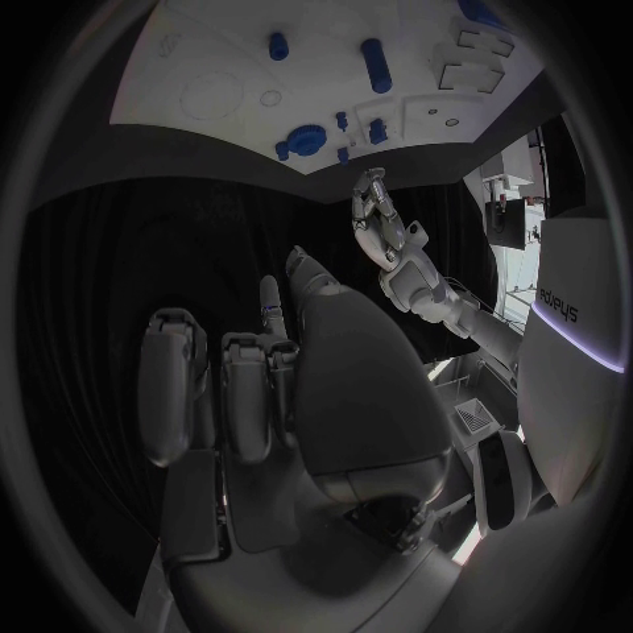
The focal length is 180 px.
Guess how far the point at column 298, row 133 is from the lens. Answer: 19.9 centimeters
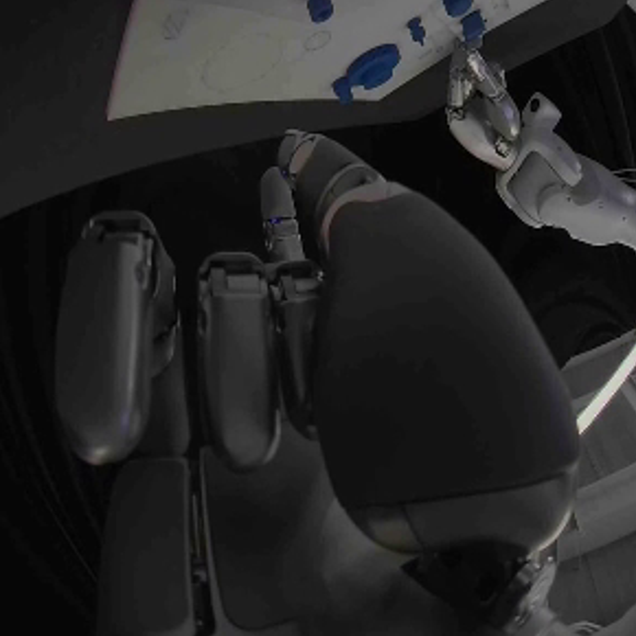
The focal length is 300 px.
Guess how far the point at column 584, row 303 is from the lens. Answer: 89.5 centimeters
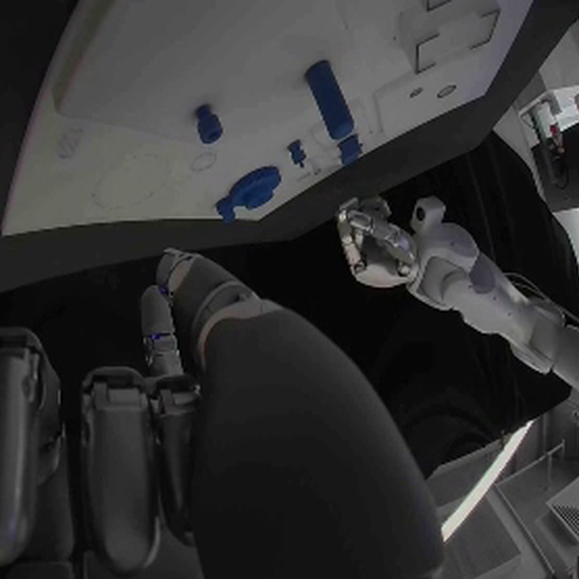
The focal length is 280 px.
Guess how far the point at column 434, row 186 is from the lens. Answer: 128.0 centimeters
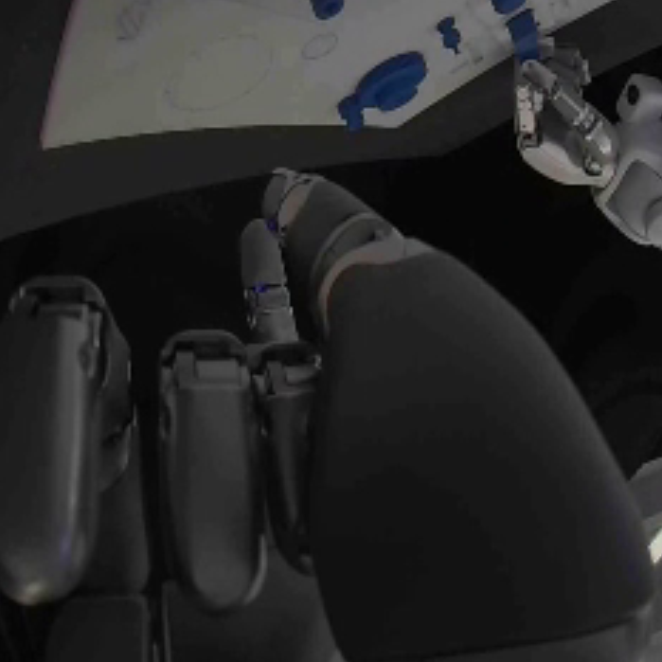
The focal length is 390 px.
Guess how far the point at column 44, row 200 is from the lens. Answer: 21.3 centimeters
